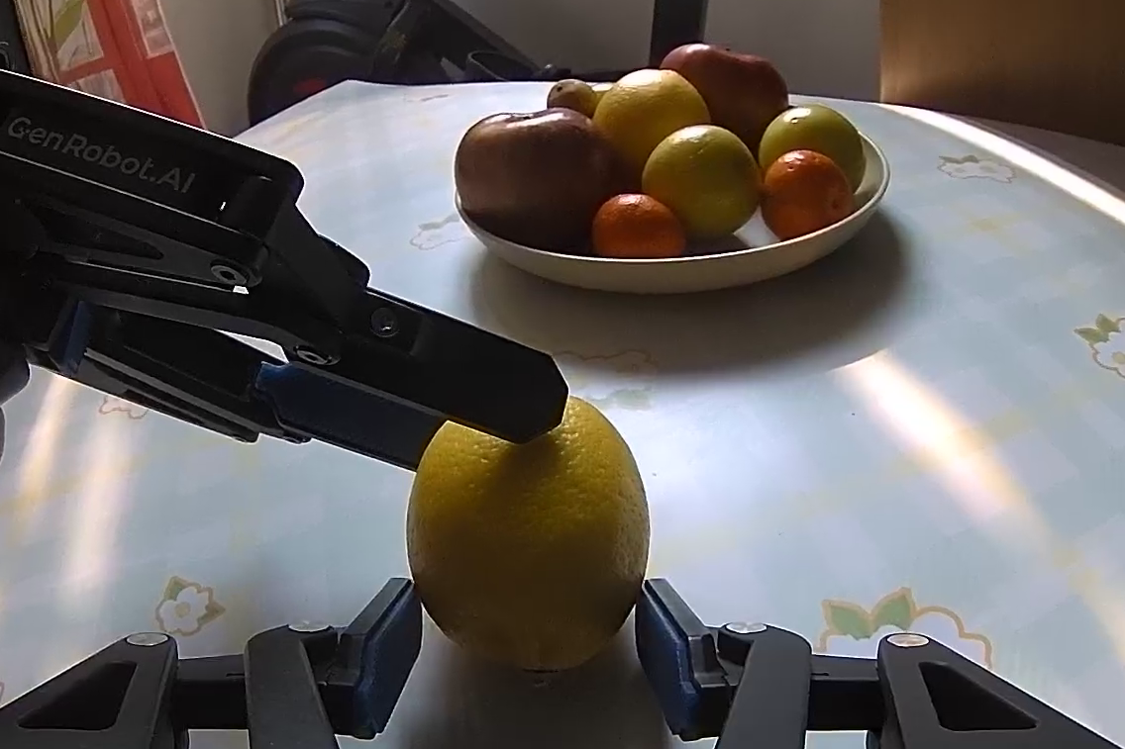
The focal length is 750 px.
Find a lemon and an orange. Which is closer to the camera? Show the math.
Lemon: pixel (526, 542), depth ≈ 12.2 cm
Orange: pixel (807, 194), depth ≈ 26.1 cm
Depths: 12.2 < 26.1
Closer to the camera: lemon
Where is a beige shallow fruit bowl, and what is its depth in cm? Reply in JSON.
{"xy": [752, 256], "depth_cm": 24.5}
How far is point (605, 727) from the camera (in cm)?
15.6
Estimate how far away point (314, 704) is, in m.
0.077
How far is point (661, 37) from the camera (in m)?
0.810
